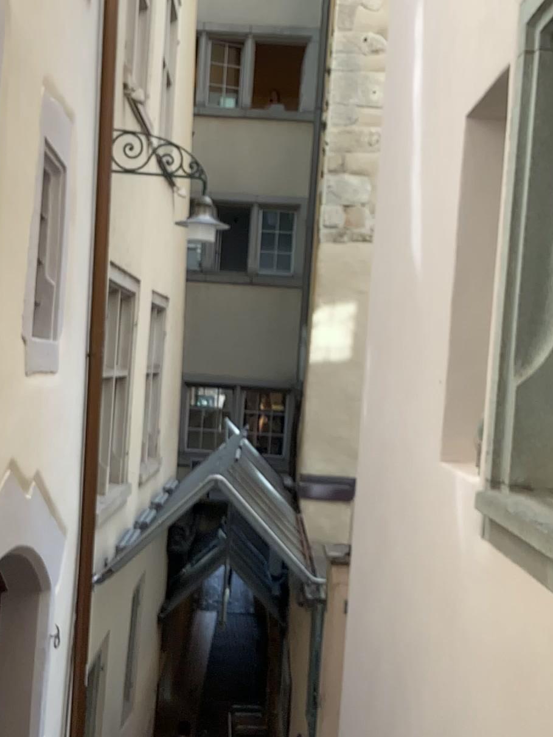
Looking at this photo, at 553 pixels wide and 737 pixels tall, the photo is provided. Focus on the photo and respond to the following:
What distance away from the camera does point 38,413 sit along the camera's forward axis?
4.85 meters

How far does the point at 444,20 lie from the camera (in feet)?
12.4

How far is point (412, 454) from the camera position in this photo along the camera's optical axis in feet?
13.2

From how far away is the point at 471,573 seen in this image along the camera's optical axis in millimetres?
2783

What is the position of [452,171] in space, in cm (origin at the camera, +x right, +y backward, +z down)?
(61, -347, -68)

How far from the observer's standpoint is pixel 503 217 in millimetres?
3066

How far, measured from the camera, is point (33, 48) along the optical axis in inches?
163

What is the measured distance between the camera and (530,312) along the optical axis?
2689 mm

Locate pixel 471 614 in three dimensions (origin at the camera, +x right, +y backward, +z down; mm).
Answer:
(549, -2762, 694)

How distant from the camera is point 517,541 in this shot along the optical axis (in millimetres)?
2310

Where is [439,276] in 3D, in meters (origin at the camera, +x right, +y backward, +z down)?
(0.59, -3.61, -0.33)

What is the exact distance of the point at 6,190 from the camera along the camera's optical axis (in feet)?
12.8
